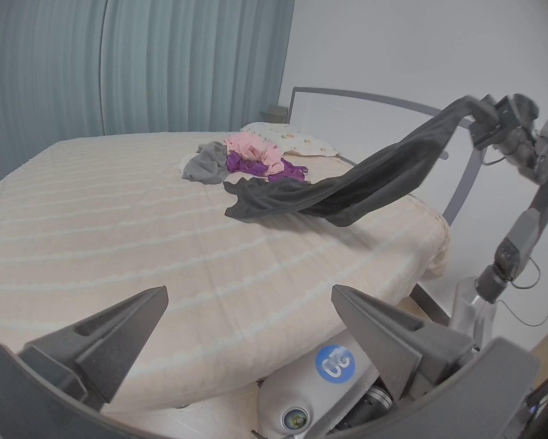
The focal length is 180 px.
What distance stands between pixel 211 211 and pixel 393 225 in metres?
0.58

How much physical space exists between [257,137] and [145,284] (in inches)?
24.22

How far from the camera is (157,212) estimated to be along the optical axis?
0.39 metres

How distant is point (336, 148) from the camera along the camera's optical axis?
3.754 feet

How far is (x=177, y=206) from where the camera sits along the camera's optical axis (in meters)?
0.42

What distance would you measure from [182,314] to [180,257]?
112 millimetres

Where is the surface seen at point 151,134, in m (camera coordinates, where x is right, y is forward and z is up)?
(-0.854, 1.008, 0.596)

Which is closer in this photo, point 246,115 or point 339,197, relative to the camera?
point 339,197

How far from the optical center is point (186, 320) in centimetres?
22.2

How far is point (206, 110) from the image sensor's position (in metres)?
1.40

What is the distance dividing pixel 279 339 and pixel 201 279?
15.6 centimetres

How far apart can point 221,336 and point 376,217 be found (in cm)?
57.5

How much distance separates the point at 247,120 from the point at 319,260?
5.828 feet

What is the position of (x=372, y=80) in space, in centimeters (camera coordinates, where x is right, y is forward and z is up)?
(59.5, 80.6, 77.3)

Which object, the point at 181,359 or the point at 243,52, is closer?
the point at 181,359

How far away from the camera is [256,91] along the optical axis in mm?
1548

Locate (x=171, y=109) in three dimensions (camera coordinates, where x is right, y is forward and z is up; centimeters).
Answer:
(-87.8, 124.3, 95.8)

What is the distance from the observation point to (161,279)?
0.26m

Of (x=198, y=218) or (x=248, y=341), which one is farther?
(x=198, y=218)

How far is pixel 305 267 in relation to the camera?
35.5cm

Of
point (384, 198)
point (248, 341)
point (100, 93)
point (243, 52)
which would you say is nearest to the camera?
point (248, 341)

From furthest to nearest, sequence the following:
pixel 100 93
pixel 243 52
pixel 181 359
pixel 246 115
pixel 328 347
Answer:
1. pixel 246 115
2. pixel 243 52
3. pixel 100 93
4. pixel 328 347
5. pixel 181 359

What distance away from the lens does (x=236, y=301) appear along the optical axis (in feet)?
0.89
